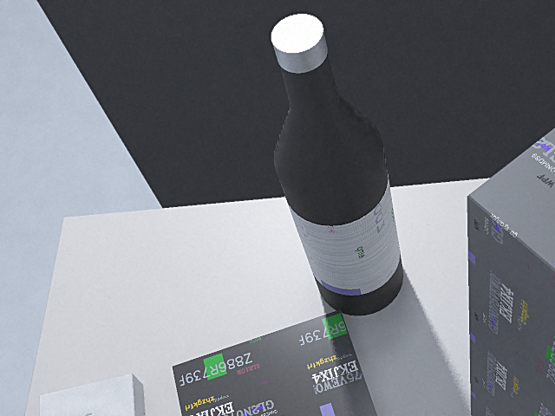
Give an estimate of the distance between the surface at (462, 165) and the surface at (310, 384). A rough figure will do. -> Best guess: 48 cm.
distance the bottle near (335, 178) and the surface at (218, 400)
A rough figure will do. -> About 24 cm, straight-line.
the depth at the bottle near (335, 178)? A rough figure will do. -> 52 cm from the camera.
